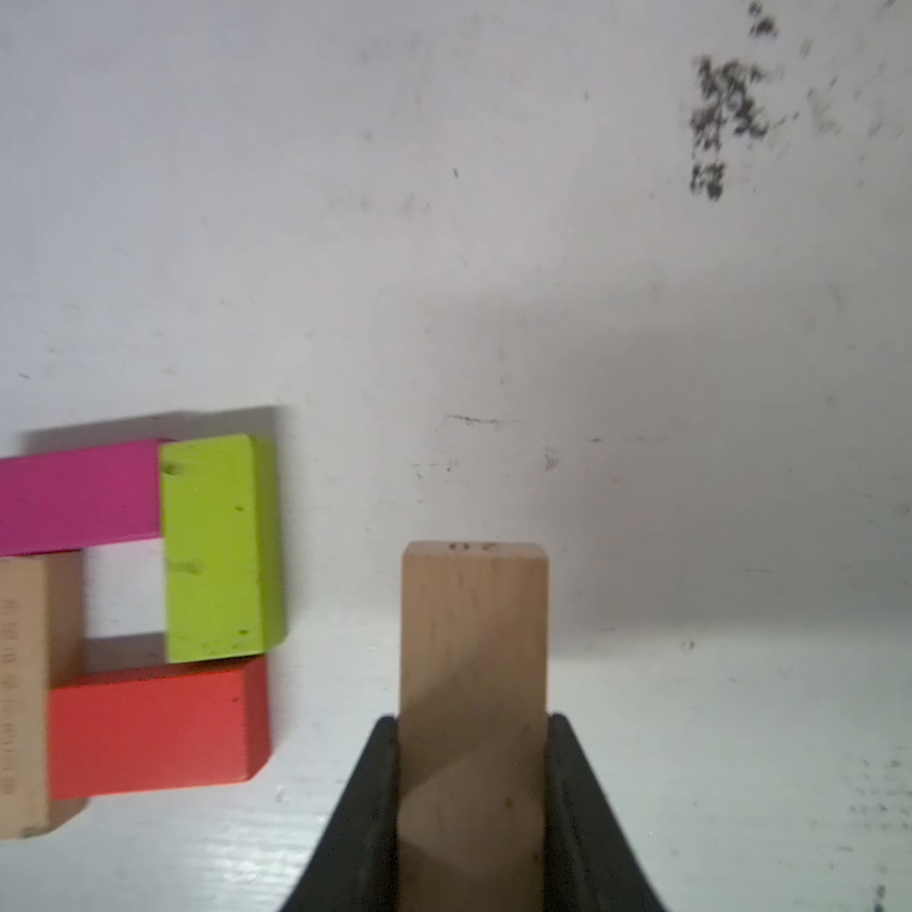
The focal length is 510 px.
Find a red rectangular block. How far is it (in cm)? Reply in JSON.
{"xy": [168, 726], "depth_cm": 14.8}
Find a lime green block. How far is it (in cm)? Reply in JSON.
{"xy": [219, 476], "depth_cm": 15.5}
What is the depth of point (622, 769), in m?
0.150
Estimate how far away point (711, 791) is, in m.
0.148
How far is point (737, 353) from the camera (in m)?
0.161
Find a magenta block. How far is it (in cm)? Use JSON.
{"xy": [77, 498], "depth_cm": 15.8}
